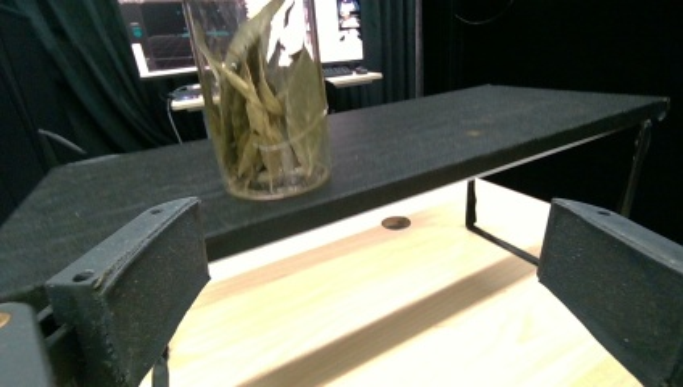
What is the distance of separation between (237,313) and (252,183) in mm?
296

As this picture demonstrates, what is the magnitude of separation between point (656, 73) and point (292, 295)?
1170 millimetres

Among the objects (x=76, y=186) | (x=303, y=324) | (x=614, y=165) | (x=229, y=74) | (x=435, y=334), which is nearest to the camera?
(x=229, y=74)

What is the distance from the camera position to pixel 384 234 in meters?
0.563

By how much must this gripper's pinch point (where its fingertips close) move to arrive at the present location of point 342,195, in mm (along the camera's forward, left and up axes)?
(68, 9, 6)

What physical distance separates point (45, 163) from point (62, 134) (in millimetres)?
358

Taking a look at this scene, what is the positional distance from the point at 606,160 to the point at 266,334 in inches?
47.35

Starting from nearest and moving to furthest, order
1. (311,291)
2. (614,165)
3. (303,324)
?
(303,324) < (311,291) < (614,165)

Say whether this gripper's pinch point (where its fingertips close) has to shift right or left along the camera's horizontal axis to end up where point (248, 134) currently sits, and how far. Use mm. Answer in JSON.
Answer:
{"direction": "left", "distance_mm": 55}

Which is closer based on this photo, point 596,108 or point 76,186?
point 76,186

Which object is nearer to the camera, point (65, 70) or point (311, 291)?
point (311, 291)

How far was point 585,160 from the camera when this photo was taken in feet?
3.807

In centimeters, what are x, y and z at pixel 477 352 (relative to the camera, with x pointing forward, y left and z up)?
(34.0, -13.3, -15.5)

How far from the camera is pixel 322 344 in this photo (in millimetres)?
367

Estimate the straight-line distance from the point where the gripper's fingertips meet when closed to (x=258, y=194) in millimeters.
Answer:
87

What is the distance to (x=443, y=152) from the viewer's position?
23.0 centimetres

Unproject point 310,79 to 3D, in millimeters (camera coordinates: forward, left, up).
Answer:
(177, 16, 58)

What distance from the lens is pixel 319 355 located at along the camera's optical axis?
0.355 metres

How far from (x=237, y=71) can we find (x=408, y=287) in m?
0.355

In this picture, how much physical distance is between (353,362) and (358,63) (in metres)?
1.858

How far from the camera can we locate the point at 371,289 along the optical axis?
1.448 feet

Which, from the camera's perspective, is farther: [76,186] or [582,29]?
[582,29]

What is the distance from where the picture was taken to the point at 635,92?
101.7cm

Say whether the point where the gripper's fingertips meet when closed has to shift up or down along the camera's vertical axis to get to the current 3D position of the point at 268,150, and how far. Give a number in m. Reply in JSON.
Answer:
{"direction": "up", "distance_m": 0.029}

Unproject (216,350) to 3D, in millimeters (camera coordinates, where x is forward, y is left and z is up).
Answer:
(373, 134, -168)

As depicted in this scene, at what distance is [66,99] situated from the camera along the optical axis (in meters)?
1.773

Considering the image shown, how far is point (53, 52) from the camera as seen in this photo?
1685 mm
